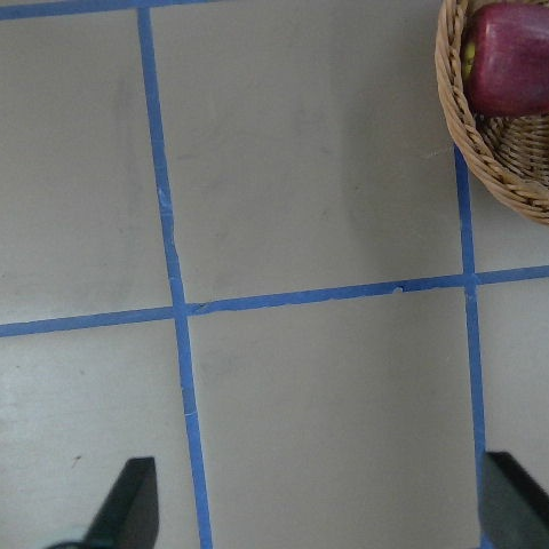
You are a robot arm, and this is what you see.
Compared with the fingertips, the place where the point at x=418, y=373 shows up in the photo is higher.
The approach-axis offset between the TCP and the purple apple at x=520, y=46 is 8.0 in.
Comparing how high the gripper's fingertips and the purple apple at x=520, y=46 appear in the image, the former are lower.
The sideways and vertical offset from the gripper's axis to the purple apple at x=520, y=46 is 5.7 in to the right and 7.2 in up.
